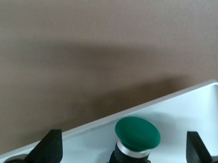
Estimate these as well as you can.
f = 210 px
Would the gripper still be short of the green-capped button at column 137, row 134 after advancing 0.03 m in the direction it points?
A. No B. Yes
A. No

